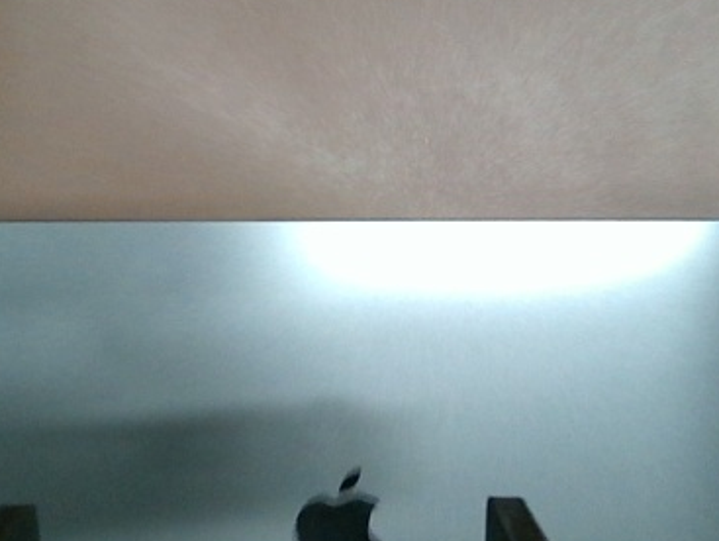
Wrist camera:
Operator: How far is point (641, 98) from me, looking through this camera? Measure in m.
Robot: approximately 0.282 m
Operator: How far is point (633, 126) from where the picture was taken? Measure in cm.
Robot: approximately 28.3 cm
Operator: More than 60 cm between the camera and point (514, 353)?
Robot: no
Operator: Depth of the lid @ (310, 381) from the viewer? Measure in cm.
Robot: approximately 27.2 cm
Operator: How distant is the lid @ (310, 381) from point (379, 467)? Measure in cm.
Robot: approximately 4.1 cm
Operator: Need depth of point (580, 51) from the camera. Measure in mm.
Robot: approximately 276 mm
